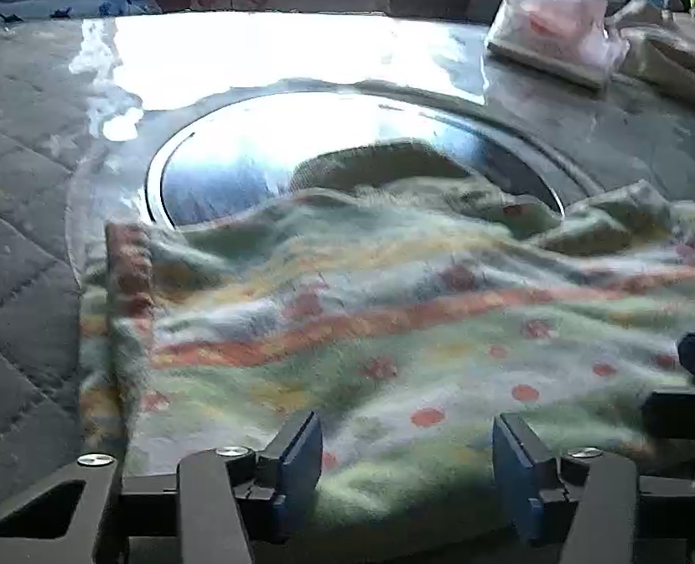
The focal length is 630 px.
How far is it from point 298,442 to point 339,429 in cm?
5.9

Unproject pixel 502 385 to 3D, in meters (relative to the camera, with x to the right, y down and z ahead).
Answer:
(0.051, 0.035, 0.200)

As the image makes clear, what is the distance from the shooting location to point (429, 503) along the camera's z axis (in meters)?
0.164

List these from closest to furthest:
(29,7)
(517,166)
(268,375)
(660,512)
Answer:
(660,512), (268,375), (517,166), (29,7)

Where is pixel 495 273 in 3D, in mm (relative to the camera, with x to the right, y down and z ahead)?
(60, -3, 252)

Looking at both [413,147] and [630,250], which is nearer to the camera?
[630,250]

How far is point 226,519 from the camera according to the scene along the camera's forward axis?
8.3 centimetres

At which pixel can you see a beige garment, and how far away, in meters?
(690, 68), 0.598 meters

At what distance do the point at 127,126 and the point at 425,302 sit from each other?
24.3cm

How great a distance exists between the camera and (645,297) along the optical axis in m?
0.259

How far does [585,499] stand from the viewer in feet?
0.278

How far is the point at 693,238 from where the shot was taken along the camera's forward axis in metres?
0.300

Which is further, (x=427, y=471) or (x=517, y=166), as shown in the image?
(x=517, y=166)

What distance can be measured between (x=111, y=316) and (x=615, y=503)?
0.594ft

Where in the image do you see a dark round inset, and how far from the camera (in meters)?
(229, 181), 0.334 meters

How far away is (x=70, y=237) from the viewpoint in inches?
10.80

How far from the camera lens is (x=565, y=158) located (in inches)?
16.01

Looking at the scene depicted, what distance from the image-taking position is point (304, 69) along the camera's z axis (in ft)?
1.570

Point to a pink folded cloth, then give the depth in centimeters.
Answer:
[551, 43], 54.2 centimeters
